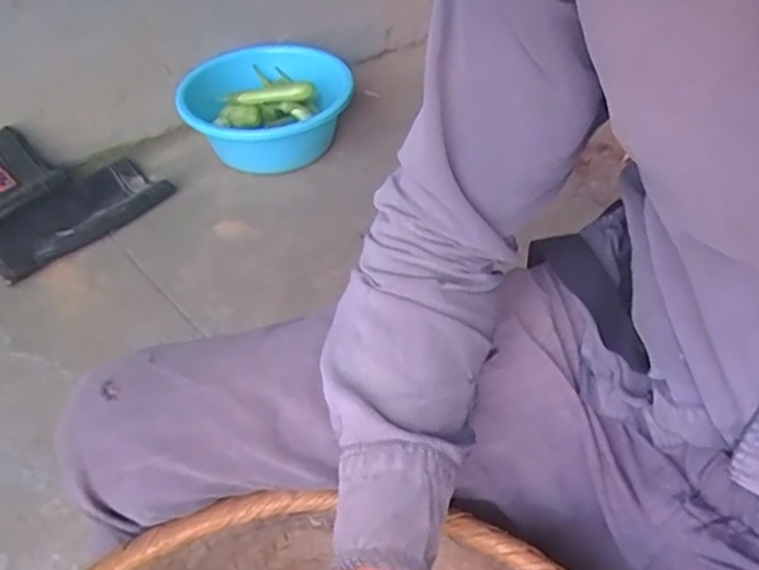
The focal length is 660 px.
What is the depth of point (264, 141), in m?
1.27
